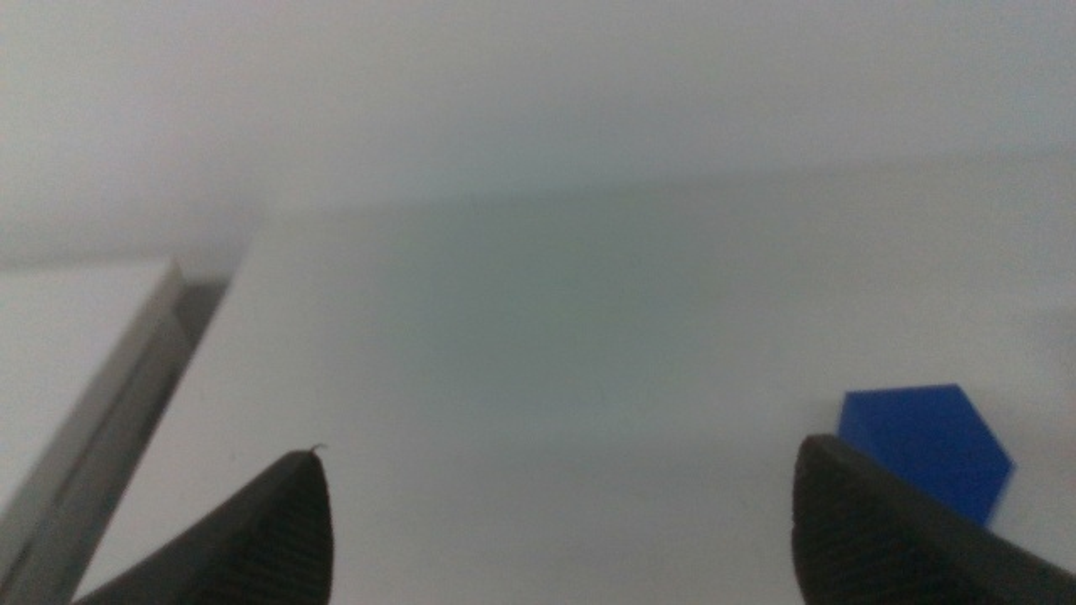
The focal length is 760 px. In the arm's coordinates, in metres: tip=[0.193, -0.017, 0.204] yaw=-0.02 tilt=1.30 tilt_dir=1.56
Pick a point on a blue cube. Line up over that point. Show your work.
Blue cube: pixel (917, 427)
Spot straight below the gripper: below the picture
Offset right in the picture: about 0.146 m
Offset up in the picture: about 0.140 m
Picture right, in the arm's axes = (cos(yaw), sin(yaw)) = (cos(-0.02), sin(-0.02)) = (1.000, -0.020)
Picture up, in the arm's axes = (-sin(yaw), cos(yaw)) = (0.020, 1.000)
Move = offset right * picture right + offset up * picture up = 0.146 * (1.000, -0.020) + 0.140 * (0.020, 1.000) = (0.149, 0.137) m
New position = tip + move = (0.193, -0.017) + (0.149, 0.137) = (0.342, 0.120) m
Length of the move = sqrt(0.149^2 + 0.137^2) = 0.202 m
Lined up already (within 0.02 m)? 0.202 >= 0.02, so no
